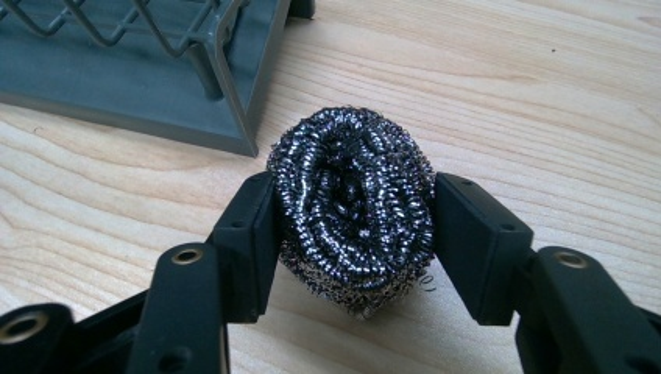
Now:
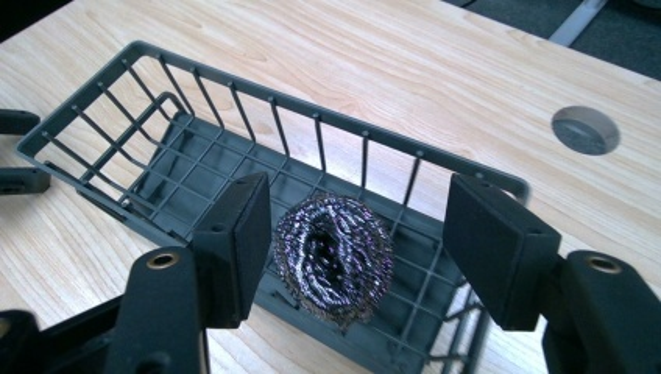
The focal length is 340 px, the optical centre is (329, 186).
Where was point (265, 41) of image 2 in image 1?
out of view
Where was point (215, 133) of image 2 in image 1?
out of view
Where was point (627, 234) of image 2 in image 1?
out of view
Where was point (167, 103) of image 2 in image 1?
out of view
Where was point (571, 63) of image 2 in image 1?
out of view
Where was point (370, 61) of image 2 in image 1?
out of view
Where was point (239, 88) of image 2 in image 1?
out of view
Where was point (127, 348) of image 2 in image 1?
on the gripper
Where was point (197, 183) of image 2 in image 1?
out of view
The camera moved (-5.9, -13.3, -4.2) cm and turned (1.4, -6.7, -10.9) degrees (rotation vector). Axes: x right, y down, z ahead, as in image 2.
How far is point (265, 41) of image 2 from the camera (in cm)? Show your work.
In image 1: out of view, so can't triangulate
Depth ≈ 34.9 cm
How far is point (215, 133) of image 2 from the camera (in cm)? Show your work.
In image 1: out of view, so can't triangulate
Depth ≈ 24.7 cm
